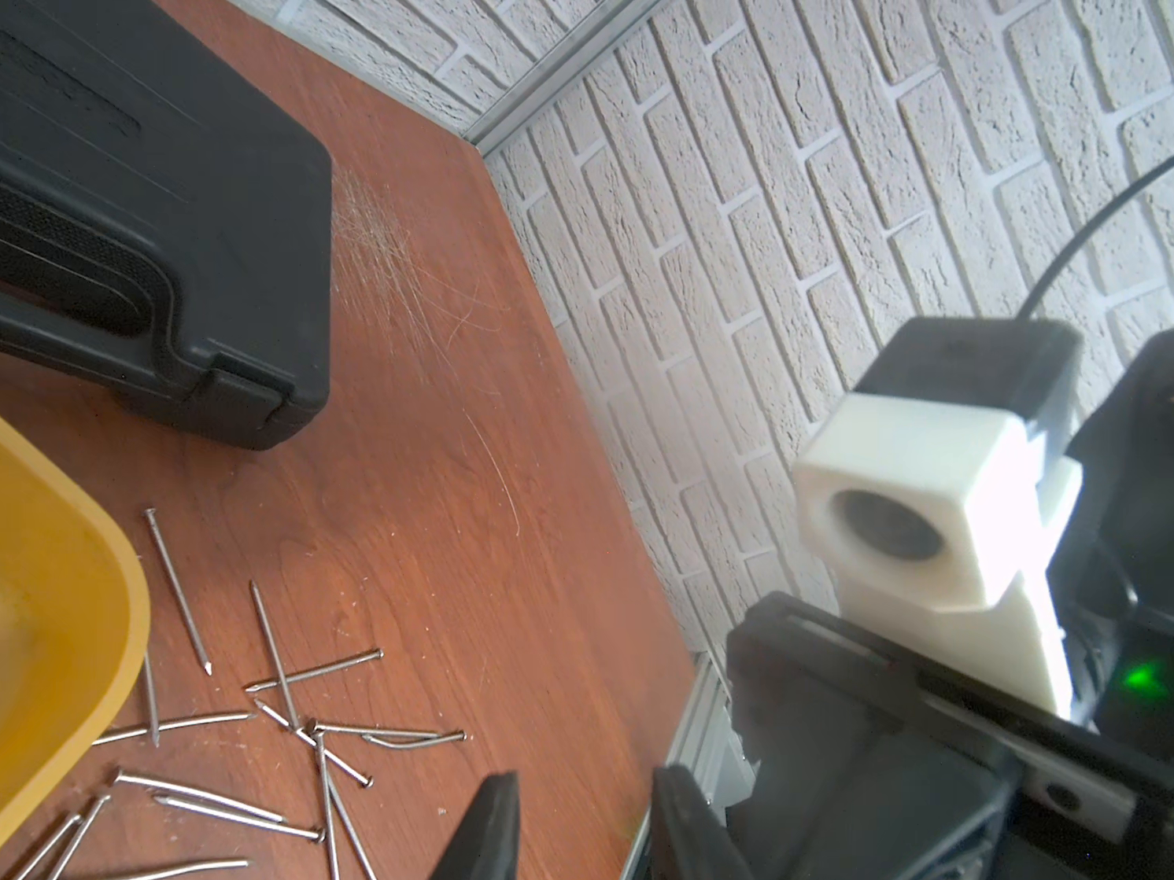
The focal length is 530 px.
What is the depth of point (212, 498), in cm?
26.3
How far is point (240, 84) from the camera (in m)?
0.28
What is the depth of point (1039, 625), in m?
0.11
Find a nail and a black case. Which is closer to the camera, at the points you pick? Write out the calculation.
Nail: pixel (152, 519), depth ≈ 23.8 cm
Black case: pixel (89, 198), depth ≈ 20.0 cm
Depths: 20.0 < 23.8
Closer to the camera: black case
